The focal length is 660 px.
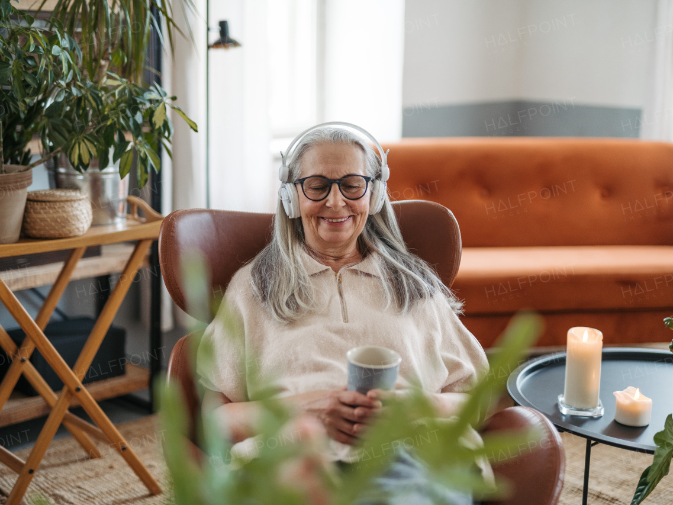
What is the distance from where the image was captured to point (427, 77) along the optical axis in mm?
4142

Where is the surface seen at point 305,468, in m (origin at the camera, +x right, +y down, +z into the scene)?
(-0.02, 0.11, 0.33)

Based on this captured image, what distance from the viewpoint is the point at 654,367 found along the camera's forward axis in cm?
174

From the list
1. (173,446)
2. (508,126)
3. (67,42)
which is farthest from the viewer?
(508,126)

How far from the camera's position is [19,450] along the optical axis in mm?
2183

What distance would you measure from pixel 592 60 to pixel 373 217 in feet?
10.3

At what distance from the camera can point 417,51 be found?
13.3 ft

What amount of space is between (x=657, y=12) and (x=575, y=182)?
1.40m

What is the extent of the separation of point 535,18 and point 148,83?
291 cm

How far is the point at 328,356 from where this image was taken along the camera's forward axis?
1337mm

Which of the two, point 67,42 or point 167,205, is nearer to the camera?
point 67,42

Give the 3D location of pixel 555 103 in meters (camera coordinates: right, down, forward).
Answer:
(1.44, -0.98, 4.33)

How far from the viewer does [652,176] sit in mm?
2971

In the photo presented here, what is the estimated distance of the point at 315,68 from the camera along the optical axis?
3470mm

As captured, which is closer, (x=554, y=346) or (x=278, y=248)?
(x=278, y=248)

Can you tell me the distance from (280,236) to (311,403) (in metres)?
0.43

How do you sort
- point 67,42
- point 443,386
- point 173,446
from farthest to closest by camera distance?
point 67,42 > point 443,386 > point 173,446

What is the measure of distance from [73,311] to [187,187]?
2.18ft

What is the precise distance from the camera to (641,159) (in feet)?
9.81

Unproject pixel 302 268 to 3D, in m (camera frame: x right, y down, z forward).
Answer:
(-0.07, 0.03, 1.44)

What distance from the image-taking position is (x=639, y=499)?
1.26 meters

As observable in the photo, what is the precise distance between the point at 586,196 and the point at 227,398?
7.23ft

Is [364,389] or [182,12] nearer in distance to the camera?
[364,389]
